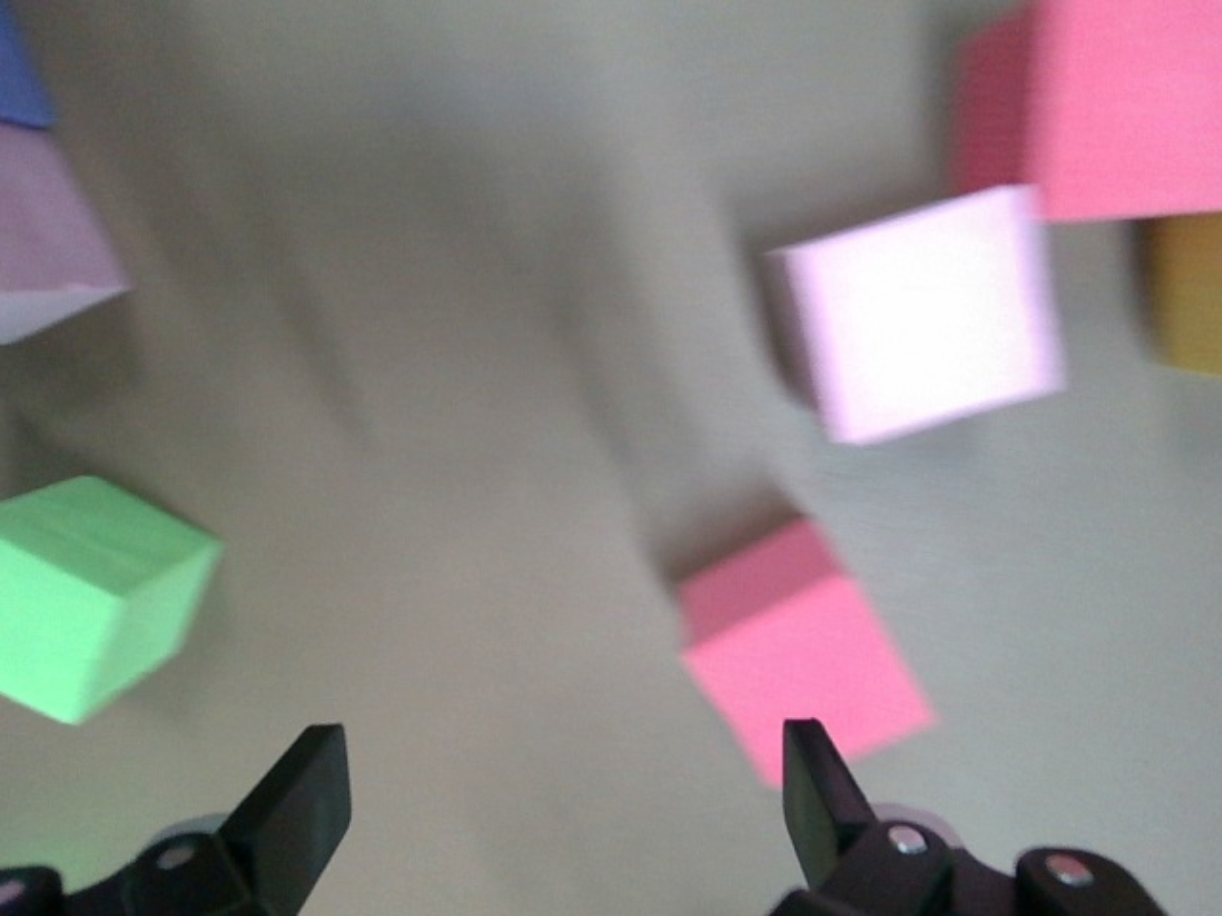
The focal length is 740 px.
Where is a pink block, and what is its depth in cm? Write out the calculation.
Pixel: (787, 640)
Edges: (731, 557), (850, 759)
Apparent size = sqrt((850 - 731)^2 + (759 - 557)^2) = 234 px
Actual size: about 8.1 cm
Distance = focal length * actual size / apparent size = 740 * 8.1 / 234 = 25.6 cm
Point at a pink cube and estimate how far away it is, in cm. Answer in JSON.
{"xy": [1089, 104], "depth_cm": 19.4}
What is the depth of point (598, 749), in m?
0.318
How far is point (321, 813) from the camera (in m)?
0.135
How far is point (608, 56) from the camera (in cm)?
24.7
